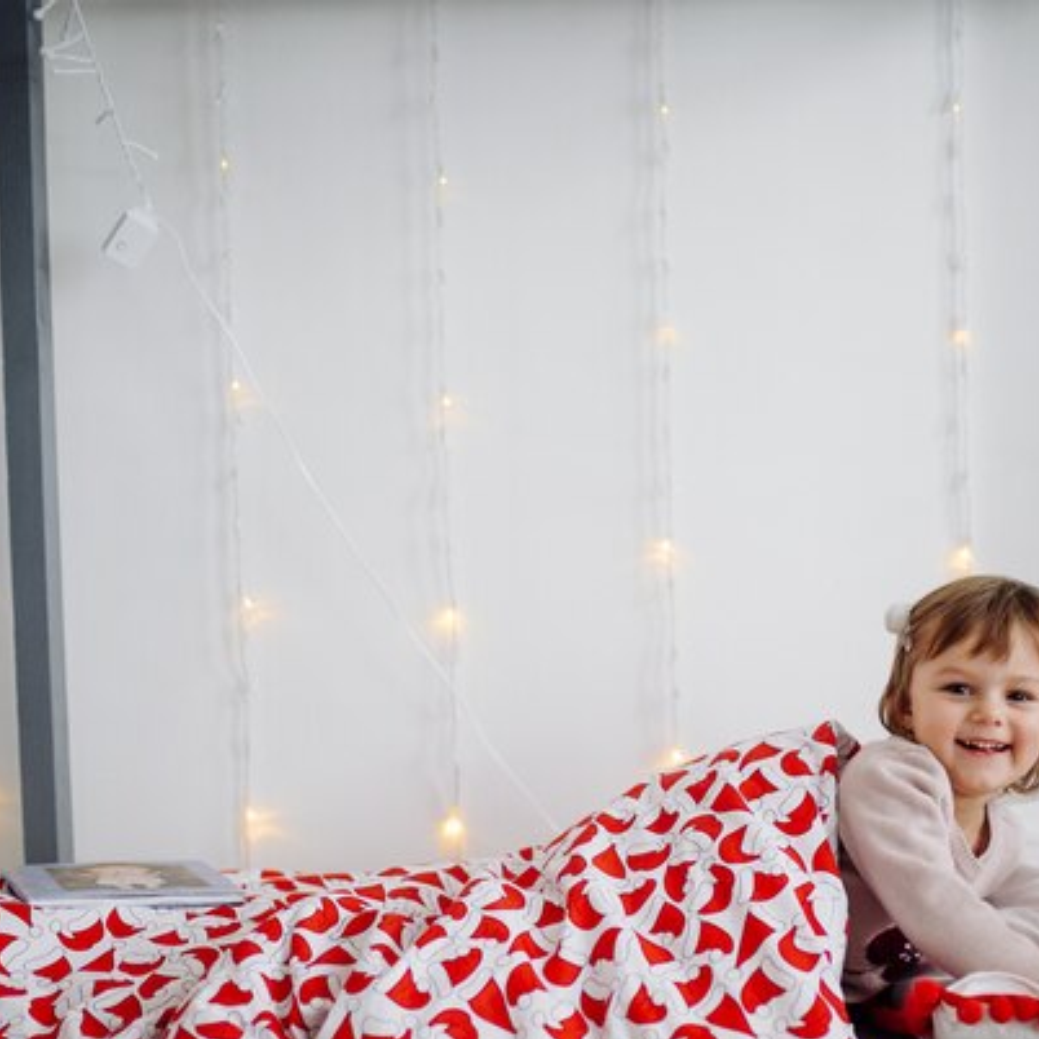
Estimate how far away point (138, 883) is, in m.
1.911
